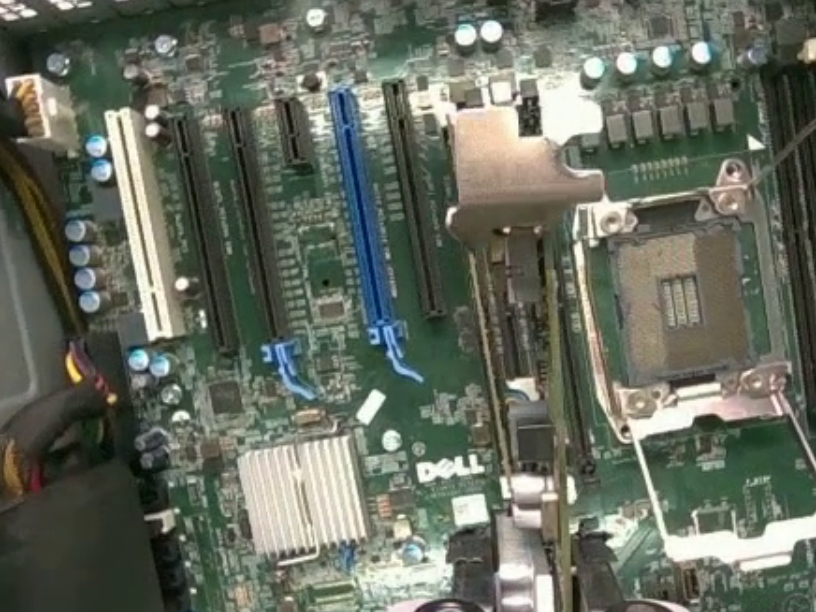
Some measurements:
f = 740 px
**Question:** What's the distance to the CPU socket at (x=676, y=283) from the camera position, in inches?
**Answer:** 11.3

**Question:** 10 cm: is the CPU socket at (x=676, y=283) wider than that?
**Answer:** No.

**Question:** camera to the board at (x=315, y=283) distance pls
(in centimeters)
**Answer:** 28.6

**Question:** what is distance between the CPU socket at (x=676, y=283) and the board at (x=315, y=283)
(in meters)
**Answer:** 0.140

